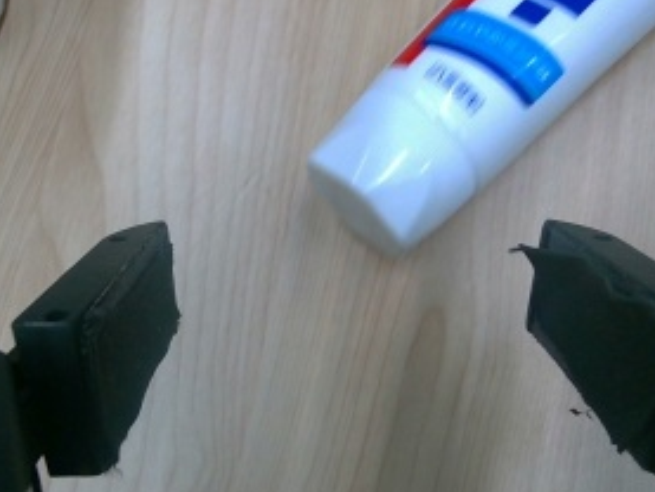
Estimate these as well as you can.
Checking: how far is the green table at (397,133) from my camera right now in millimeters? not in view
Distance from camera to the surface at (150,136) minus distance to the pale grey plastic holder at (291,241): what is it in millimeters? no pale grey plastic holder in view
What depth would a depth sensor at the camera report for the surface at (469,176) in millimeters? 126
